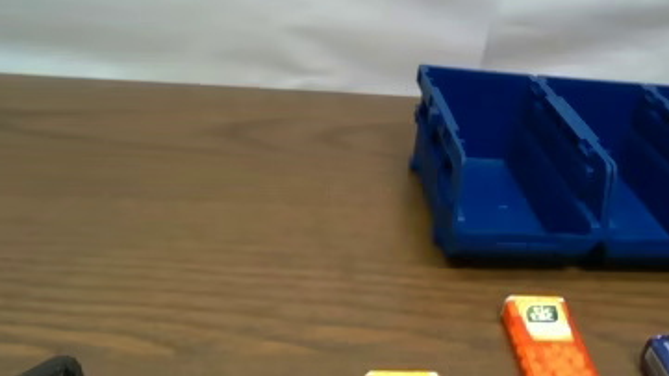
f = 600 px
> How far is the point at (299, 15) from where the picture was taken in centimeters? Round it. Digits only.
58
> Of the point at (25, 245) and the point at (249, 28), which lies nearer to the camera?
point at (25, 245)
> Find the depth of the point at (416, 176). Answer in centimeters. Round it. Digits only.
49
